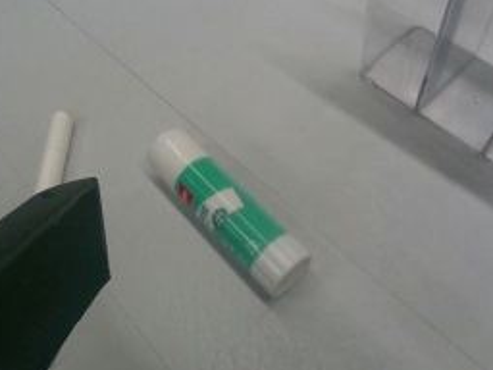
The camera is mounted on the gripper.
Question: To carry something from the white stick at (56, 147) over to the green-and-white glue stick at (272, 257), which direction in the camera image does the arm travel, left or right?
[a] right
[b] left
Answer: [a] right

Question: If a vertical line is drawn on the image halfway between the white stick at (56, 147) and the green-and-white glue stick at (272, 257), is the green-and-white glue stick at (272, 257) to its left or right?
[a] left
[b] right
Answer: [b] right

